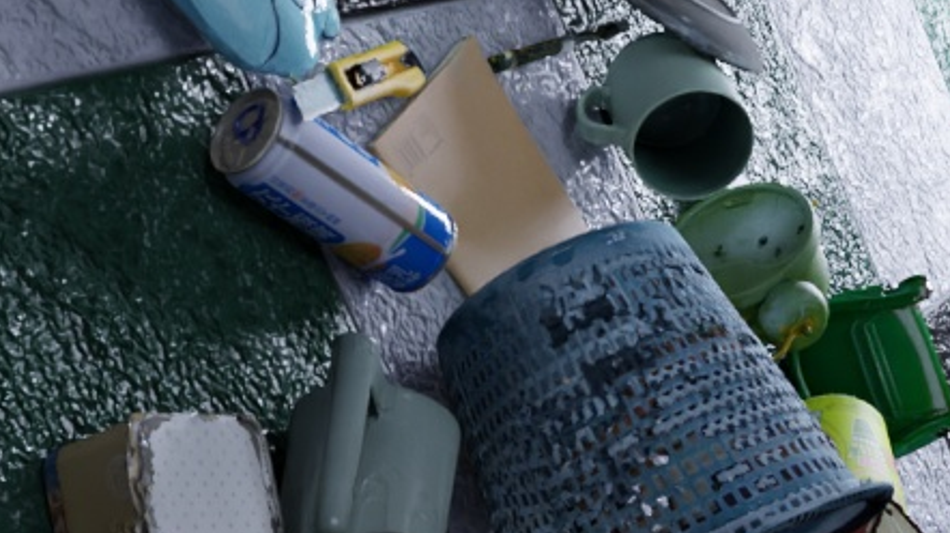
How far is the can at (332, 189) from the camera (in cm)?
102.4
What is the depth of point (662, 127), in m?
1.275
